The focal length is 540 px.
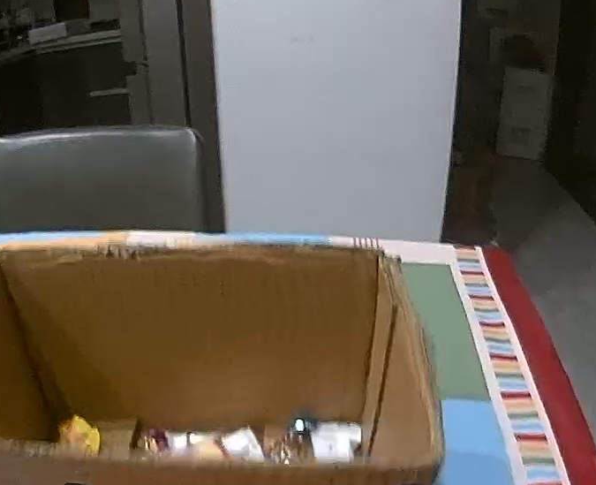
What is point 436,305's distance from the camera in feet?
1.70

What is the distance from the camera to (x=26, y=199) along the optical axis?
71.7 cm

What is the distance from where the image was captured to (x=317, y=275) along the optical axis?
0.965 feet

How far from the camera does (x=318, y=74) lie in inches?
51.12

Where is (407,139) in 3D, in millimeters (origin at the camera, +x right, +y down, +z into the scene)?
(280, -269, 1362)

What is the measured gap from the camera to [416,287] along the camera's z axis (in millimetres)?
548

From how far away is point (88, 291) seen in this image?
0.30 meters

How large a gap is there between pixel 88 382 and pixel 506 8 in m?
3.68

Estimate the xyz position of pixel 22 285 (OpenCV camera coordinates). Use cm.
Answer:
(-16.5, 2.1, 29.8)

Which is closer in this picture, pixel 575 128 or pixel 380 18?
pixel 380 18

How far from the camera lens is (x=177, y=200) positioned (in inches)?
27.43

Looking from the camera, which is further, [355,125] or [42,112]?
[42,112]

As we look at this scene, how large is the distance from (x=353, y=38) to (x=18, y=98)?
2.75 metres

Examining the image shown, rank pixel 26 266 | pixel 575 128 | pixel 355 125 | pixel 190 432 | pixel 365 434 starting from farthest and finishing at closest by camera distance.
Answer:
pixel 575 128, pixel 355 125, pixel 190 432, pixel 365 434, pixel 26 266

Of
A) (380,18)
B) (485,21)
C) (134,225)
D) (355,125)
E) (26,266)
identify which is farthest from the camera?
(485,21)

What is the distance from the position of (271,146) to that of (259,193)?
140 millimetres

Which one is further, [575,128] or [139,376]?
[575,128]

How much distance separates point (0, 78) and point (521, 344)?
3407 mm

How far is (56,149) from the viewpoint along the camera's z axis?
716mm

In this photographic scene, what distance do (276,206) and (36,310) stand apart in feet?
3.87

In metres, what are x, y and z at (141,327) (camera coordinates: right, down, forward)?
(-0.093, 0.049, 0.311)

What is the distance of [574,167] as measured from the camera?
9.445 feet

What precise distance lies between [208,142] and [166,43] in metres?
0.32
